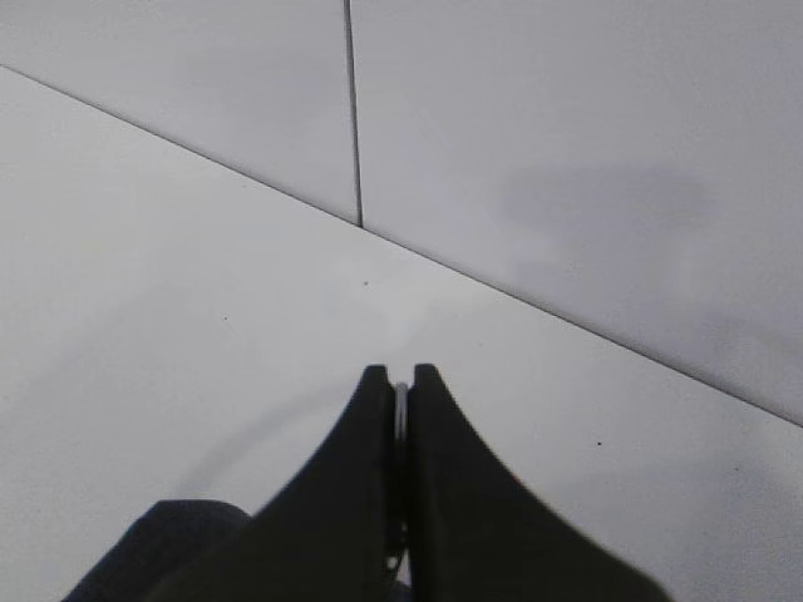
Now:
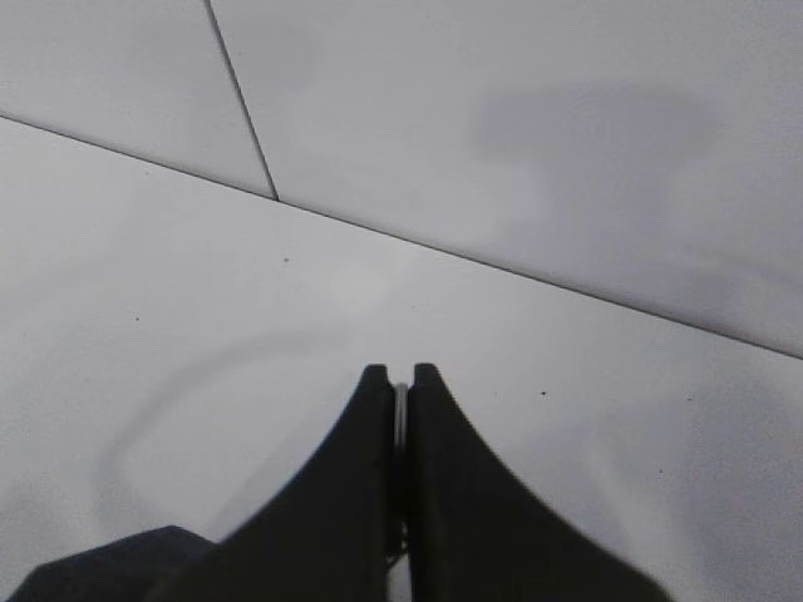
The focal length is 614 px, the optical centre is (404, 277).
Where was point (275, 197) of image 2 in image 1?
[359, 223]
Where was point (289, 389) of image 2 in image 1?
hidden
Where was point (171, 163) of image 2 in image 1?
[268, 181]
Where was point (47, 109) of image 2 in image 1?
[168, 120]
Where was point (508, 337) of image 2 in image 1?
[551, 374]
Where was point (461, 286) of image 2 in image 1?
[512, 323]
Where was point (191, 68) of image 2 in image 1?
[315, 106]
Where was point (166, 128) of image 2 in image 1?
[274, 151]
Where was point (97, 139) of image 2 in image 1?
[206, 151]
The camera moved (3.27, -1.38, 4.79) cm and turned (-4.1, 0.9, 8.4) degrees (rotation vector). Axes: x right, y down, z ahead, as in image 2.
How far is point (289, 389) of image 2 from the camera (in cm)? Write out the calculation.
In image 1: hidden, so can't triangulate
Depth: about 31.7 cm
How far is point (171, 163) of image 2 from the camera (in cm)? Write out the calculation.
In image 1: (268, 181)
Lens distortion: small
Without the rotation = (268, 181) rotated by (4.1, -0.9, -8.4) degrees = (240, 157)
Shift in x = 240 - 171 = 69 px
Pixels from centre = 240 - 404 = -164 px
Depth = (focal length * move right - pixels from centre * move ahead) / shift = (614 * 3.27 - (-164) * 4.79) / 69 = (2007.78 - (-785.56)) / 69 = 2793.34 / 69 = 40.5 cm
